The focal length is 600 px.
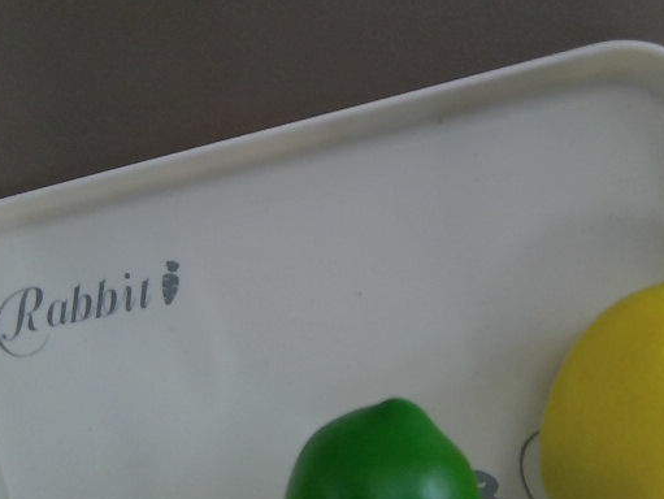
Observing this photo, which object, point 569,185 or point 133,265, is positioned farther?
point 133,265

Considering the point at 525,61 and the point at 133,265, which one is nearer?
the point at 525,61

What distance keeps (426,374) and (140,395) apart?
11.3 cm

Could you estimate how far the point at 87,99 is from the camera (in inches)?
9.28

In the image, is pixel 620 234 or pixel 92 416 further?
pixel 92 416

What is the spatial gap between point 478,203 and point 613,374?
7.5cm

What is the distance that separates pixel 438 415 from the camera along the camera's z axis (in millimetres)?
216

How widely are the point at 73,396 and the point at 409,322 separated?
0.461 ft

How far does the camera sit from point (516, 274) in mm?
209

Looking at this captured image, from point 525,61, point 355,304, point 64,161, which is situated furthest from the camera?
point 64,161

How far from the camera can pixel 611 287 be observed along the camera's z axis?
204mm

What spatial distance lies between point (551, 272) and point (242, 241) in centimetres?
11.1

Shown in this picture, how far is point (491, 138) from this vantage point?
20.8 cm

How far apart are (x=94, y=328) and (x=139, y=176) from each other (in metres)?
0.064

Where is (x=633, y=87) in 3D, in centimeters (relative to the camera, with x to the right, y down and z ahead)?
(9.8, -5.2, 19.8)

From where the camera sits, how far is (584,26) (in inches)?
7.97

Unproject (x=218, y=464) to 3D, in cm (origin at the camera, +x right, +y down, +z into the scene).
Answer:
(-4.4, 8.4, 23.2)

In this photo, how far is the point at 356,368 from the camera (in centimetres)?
22.1

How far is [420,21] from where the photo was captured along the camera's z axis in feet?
0.694

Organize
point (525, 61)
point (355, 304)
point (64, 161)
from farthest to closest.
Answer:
1. point (64, 161)
2. point (355, 304)
3. point (525, 61)

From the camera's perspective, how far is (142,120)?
233 mm

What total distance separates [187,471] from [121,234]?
97 mm

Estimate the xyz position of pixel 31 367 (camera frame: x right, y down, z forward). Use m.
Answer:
(-0.124, 0.049, 0.245)
